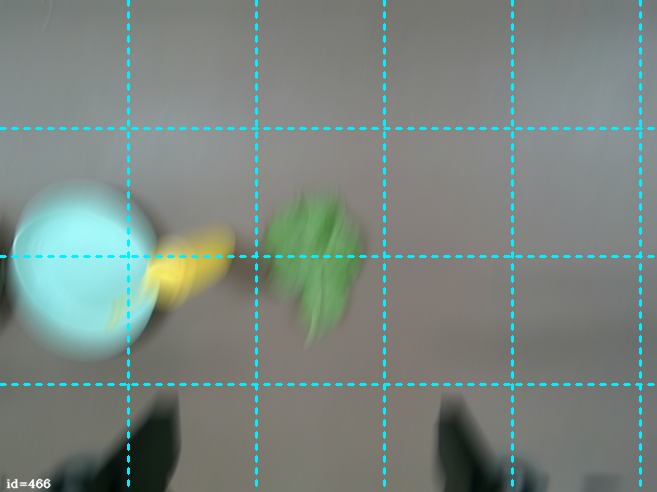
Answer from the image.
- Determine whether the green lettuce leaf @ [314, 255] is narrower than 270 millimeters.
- Yes
